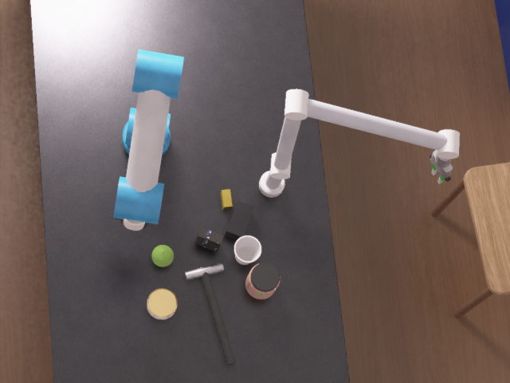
Work out how far the jar at column 262, row 281 is from the camera's viewpoint. Round it.
3.8 m
For this image, determine the depth of the cup at column 247, row 250. Round it.
3.9 m
Range to the spot at pixel column 390, row 132? Round it.
3.5 m
What's the distance from my viewpoint to the spot at pixel column 192, row 21? Round it.
4.1 m
Need the closer of the can at column 162, row 304 and the spot at pixel column 20, row 45 to the camera.
the can at column 162, row 304
Camera-to-block at column 226, row 199 range? Round it.
4.0 m
